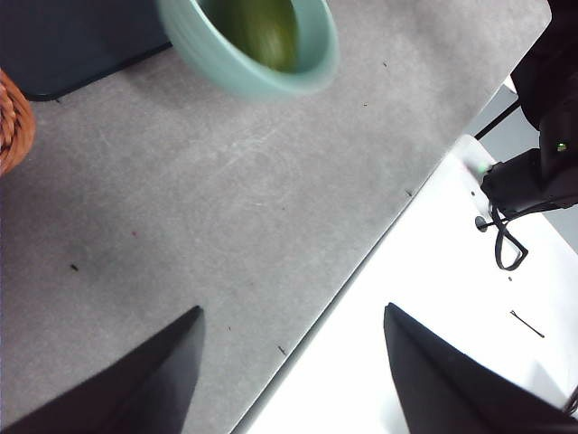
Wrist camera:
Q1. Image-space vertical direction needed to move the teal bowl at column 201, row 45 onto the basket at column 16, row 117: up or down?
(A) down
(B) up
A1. A

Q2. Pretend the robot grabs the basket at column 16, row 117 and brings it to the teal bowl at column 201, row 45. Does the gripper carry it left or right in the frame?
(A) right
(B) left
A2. A

